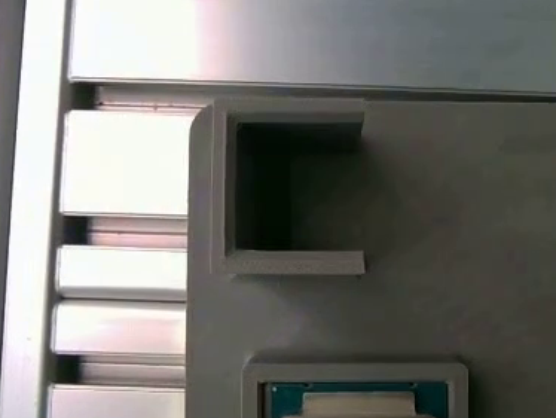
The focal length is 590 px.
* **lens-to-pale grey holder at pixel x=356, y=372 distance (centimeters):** 15.0
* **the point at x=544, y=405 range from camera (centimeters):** 15.5
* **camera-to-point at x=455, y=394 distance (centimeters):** 14.6
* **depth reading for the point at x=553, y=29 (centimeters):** 16.8
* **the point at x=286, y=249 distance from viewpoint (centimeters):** 16.3
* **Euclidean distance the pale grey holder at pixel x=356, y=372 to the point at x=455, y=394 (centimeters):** 2.6
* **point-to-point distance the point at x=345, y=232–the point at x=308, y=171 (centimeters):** 2.0
